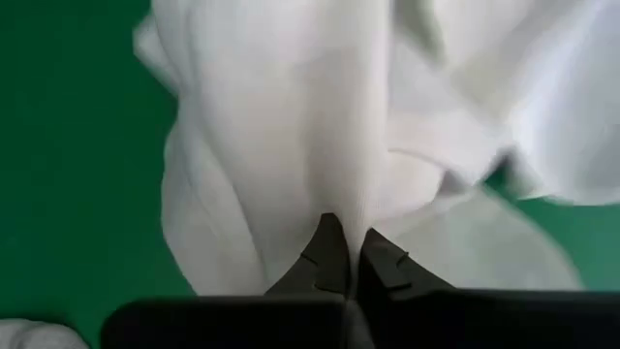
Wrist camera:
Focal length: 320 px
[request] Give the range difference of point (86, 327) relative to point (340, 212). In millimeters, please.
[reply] 76
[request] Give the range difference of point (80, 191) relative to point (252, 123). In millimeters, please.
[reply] 47
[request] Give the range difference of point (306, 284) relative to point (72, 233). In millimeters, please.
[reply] -120
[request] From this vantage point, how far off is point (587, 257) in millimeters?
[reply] 241
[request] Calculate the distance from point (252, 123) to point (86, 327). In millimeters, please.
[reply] 168
